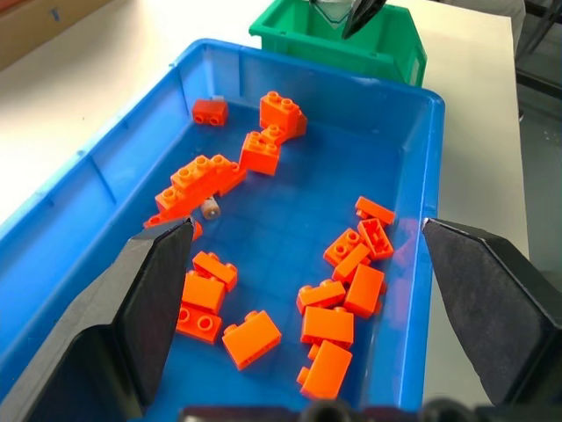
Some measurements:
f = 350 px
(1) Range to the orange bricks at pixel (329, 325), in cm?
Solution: 20.1 centimeters
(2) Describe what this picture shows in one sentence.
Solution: Dark gripper fingers are open above a blue tray of scattered orange toy bricks on a pale table, with a green bin behind it.
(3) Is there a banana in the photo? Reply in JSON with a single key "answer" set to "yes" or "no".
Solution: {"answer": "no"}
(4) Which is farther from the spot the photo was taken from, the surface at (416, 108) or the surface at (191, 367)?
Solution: The surface at (416, 108)
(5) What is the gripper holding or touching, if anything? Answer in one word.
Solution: Nothing
